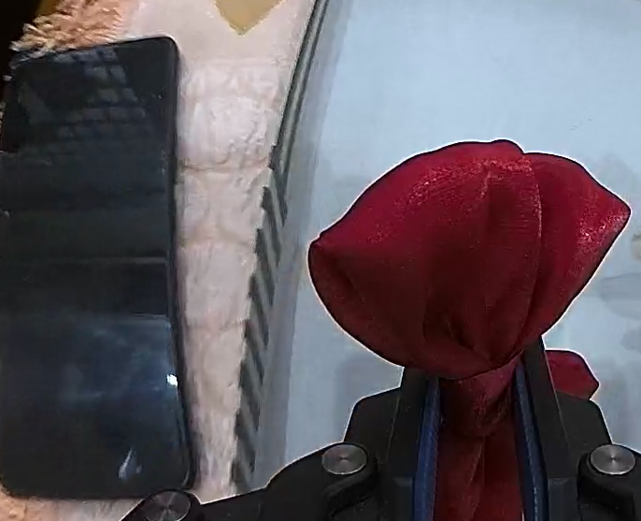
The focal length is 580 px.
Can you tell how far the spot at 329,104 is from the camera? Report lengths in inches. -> 7.8
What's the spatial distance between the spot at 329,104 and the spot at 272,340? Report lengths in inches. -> 3.3
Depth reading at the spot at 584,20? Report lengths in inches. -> 8.1
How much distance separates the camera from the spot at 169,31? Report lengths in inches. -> 8.2
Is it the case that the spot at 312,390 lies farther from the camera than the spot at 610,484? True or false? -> true
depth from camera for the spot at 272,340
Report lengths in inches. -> 6.7
